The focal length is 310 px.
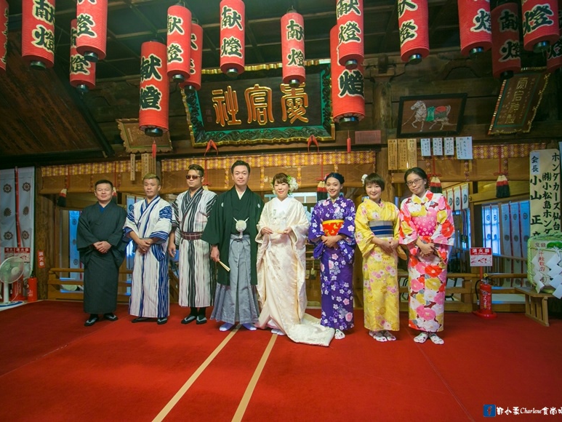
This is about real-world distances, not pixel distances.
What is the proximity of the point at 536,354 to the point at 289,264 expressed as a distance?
2.87 m

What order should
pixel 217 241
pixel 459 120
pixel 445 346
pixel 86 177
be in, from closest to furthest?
1. pixel 445 346
2. pixel 217 241
3. pixel 459 120
4. pixel 86 177

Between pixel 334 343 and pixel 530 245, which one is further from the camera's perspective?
pixel 530 245

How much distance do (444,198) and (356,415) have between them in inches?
108

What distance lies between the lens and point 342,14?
358 cm

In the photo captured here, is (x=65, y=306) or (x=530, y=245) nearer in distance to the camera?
(x=530, y=245)

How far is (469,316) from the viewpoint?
486cm

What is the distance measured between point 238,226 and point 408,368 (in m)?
2.54

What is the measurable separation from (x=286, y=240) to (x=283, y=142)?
2.17 metres

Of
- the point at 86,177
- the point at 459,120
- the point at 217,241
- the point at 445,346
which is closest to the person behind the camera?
the point at 445,346

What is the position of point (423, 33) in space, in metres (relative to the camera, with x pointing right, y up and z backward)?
(1.53, 1.91, -3.38)

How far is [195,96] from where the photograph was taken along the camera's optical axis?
17.9 feet

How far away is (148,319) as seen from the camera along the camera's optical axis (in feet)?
15.5

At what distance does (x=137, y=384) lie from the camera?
280 centimetres

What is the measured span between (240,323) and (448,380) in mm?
2556

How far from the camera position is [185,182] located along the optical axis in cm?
595

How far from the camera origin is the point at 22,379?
2928 mm

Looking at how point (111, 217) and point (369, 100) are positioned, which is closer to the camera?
point (111, 217)

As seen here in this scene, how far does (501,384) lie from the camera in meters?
2.74

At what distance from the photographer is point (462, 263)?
8.73 metres

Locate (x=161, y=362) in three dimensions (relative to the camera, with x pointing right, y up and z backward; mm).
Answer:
(-1237, -1570, -3237)

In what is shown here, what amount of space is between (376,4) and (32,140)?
22.3ft

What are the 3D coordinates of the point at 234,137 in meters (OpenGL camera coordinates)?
(-0.84, 1.32, -5.65)
